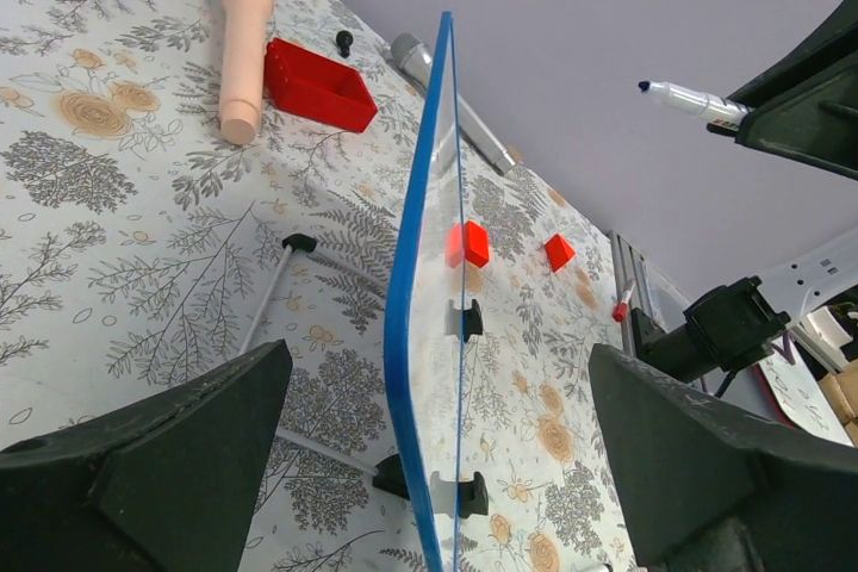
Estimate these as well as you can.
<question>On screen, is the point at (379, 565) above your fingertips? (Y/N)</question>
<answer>N.</answer>
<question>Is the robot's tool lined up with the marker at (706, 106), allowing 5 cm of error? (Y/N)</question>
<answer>N</answer>
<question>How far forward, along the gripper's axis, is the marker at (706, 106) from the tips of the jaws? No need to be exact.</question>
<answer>10 cm.</answer>
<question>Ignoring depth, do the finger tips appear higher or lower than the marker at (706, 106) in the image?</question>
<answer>Lower.</answer>
